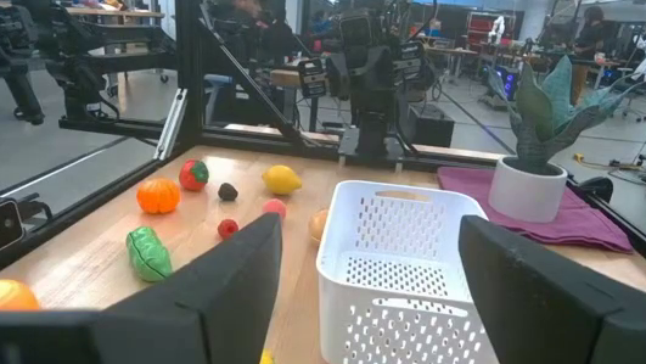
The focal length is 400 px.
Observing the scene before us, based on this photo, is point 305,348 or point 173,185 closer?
point 305,348

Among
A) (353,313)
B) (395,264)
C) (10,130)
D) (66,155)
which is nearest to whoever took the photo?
(353,313)

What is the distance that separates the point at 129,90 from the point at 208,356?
4.347 meters

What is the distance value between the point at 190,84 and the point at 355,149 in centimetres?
34.3

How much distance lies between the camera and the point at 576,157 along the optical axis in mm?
3542

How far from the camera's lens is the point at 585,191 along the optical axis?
0.675m

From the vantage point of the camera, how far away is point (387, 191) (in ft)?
1.458

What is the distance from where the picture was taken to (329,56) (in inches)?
23.41

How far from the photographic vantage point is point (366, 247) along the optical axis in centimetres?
46.2

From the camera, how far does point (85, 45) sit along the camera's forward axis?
0.772 metres

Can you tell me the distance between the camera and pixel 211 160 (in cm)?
73.2

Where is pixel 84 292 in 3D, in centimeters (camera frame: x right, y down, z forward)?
(-22.0, 10.2, 36.9)

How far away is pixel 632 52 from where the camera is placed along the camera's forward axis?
3.679 m

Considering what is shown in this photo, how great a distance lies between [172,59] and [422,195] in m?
0.653

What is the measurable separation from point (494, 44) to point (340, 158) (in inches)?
161.35

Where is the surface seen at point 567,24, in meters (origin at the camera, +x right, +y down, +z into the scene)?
(2.450, -1.572, 3.857)

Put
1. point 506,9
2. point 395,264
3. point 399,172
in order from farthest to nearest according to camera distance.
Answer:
1. point 506,9
2. point 399,172
3. point 395,264

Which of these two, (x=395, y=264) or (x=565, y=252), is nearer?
(x=395, y=264)

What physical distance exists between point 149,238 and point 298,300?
17.0 centimetres

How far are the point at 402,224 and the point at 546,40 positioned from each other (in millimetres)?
4410

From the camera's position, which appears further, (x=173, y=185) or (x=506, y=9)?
(x=506, y=9)

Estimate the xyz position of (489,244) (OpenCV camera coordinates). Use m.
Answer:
(0.037, 0.014, 0.087)

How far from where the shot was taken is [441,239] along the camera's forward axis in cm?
45.2
